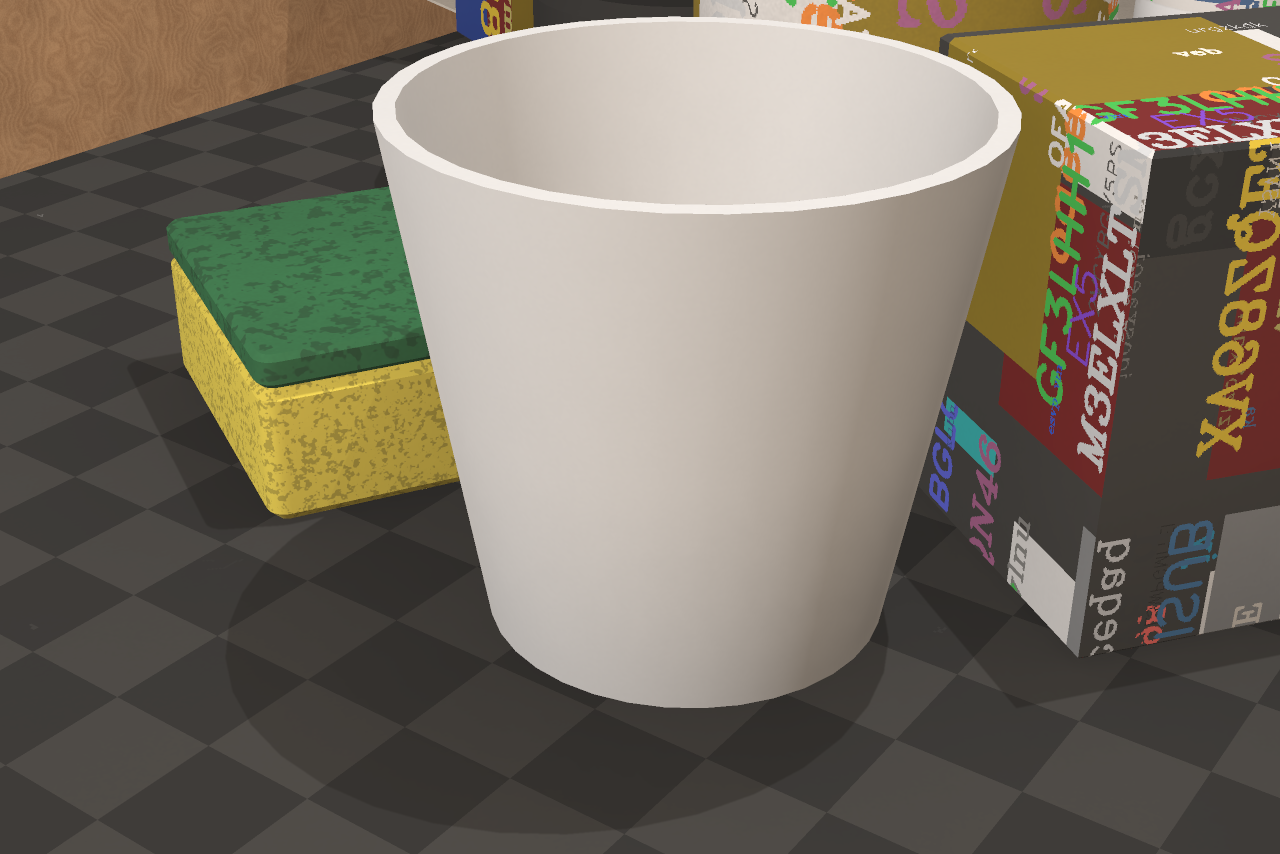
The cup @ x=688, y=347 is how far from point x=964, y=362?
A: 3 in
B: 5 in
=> A
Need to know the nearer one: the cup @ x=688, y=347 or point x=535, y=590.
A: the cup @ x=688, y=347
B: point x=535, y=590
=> A
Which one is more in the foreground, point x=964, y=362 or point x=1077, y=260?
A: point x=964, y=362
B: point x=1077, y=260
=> B
